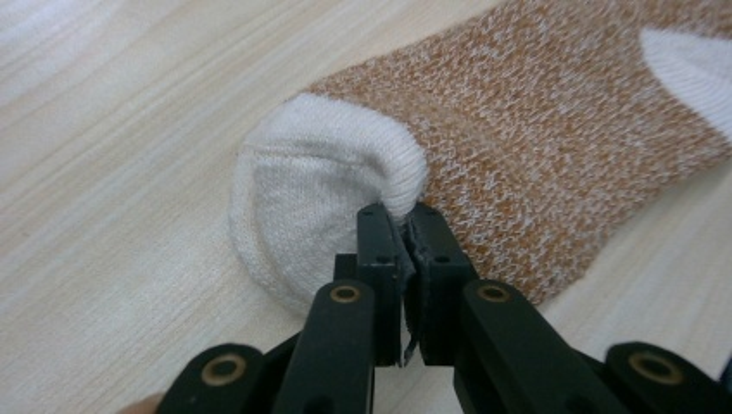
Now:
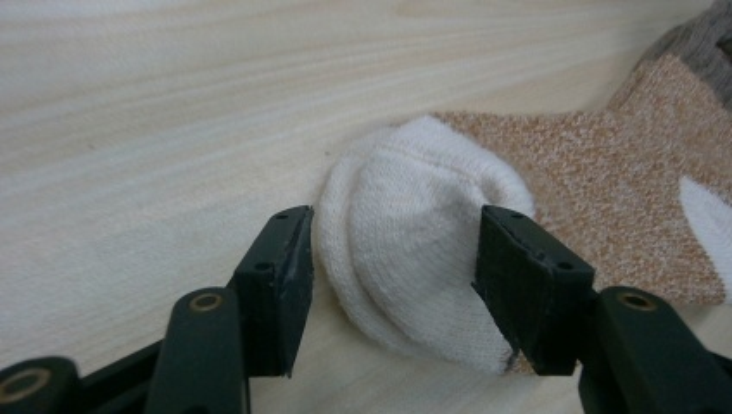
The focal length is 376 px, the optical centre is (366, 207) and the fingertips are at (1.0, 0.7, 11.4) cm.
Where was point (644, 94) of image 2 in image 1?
out of view
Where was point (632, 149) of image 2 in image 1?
[573, 23]
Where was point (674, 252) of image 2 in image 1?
[652, 128]
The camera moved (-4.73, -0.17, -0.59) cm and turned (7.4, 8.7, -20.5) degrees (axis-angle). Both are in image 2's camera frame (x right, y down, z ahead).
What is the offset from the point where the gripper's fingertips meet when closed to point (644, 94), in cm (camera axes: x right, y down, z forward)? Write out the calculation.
Same point in image 1: out of view, so can't triangulate
Depth: about 20.0 cm
Right of the camera: about 15.0 cm
Down from the camera: about -6.1 cm
Offset = (right, down, depth) - fingertips = (15.0, -6.1, 20.0) - (1.0, 0.7, 11.4) = (14.0, -6.8, 8.6) cm
Between the fingers? no
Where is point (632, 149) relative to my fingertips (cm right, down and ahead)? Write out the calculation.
Same point in image 1: (573, 23)
Lens distortion: small
With the camera's turn undone = (573, 23) rotated by (-7.4, -8.7, 20.5) degrees = (535, 154)
Shift in x = 535 - 632 = -97 px
Pixels from centre = 535 - 366 = 169 px
Depth = (focal length * move right - pixels from centre * move ahead) / shift = (376 * (-4.73) - 169 * (-0.59)) / (-97) = (-1778.48 - (-99.71)) / (-97) = -1678.77 / (-97) = 17.3 cm
Right of the camera: about 12.4 cm
Down from the camera: about -2.7 cm
Offset = (right, down, depth) - fingertips = (12.4, -2.7, 17.3) - (1.0, 0.7, 11.4) = (11.4, -3.4, 5.9) cm
Between the fingers? no
